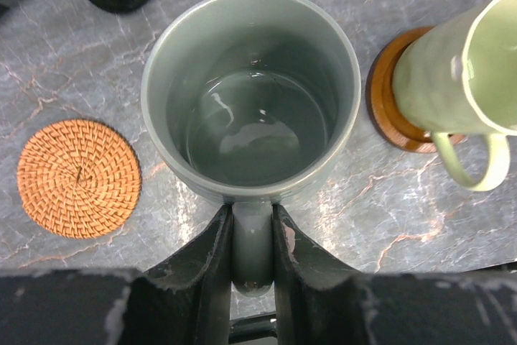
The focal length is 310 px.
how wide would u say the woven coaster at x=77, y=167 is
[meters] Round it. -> Best guess: 0.10 meters.
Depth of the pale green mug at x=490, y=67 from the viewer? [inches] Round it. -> Estimated at 9 inches.
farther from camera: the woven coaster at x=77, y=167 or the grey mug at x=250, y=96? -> The farther one is the woven coaster.
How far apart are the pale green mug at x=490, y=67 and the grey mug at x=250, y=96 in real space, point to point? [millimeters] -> It's about 202 millimeters.
